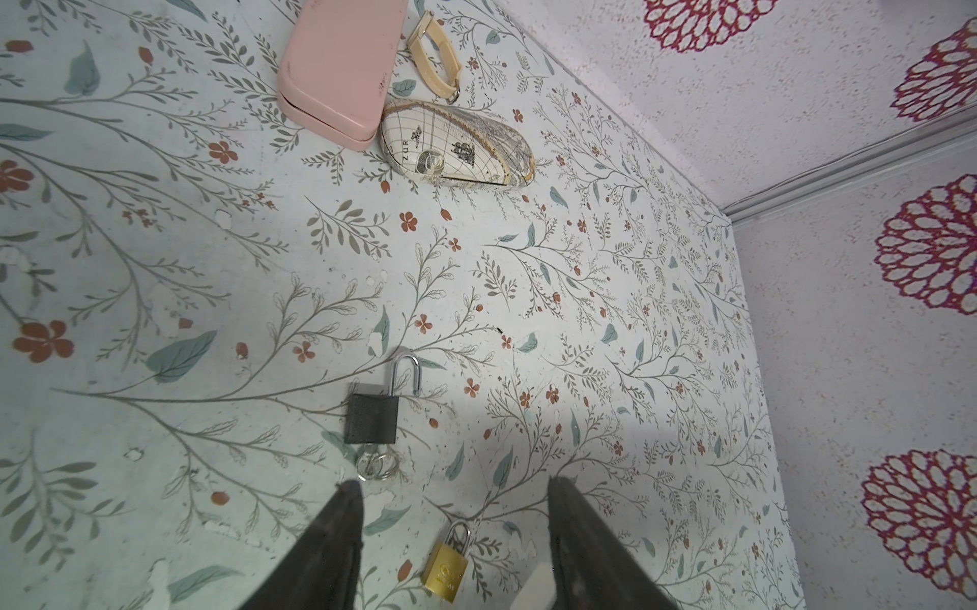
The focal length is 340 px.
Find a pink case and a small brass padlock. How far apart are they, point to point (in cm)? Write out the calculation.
Pink case: pixel (341, 54), depth ~ 24.2 cm
Small brass padlock: pixel (449, 564), depth ~ 22.2 cm
Gap in the image plane ~ 33.4 cm
Depth gap = 24.2 - 22.2 = 2.0 cm
Distance = sqrt(gap in the image plane**2 + depth gap**2) = sqrt(33.4**2 + 2.0**2) = 33.5 cm
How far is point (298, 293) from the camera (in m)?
0.220
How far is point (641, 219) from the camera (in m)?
0.506
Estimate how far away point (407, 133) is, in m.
0.257
